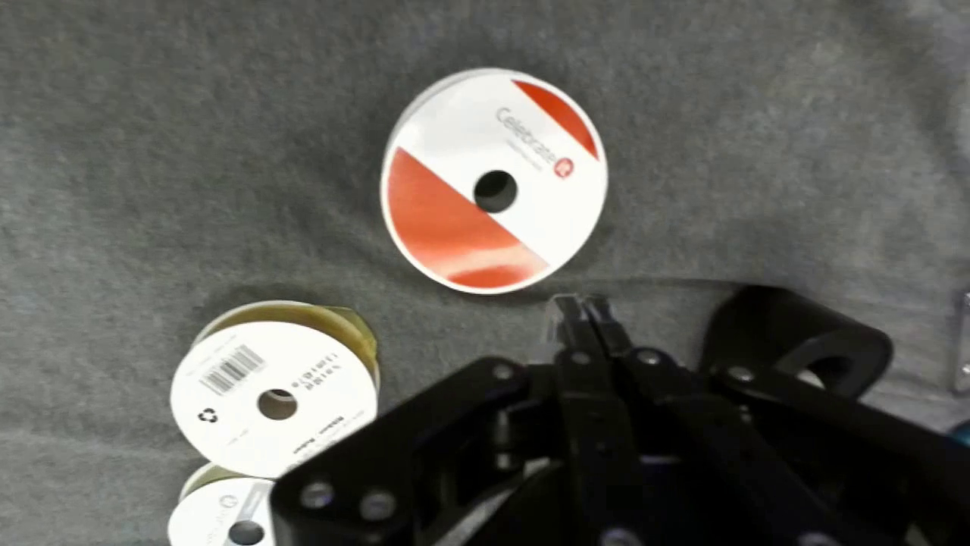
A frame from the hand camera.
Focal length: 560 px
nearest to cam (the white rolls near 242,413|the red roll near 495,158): red roll
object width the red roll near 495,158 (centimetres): 10.0
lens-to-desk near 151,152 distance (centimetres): 24.4
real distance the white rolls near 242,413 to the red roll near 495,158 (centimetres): 18.1
